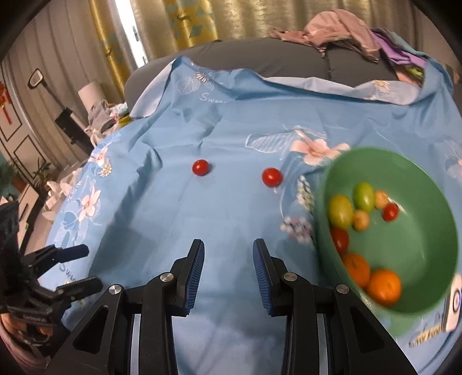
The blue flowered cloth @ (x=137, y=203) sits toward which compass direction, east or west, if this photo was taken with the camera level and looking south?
East.

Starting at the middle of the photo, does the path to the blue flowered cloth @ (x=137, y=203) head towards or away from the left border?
Towards.

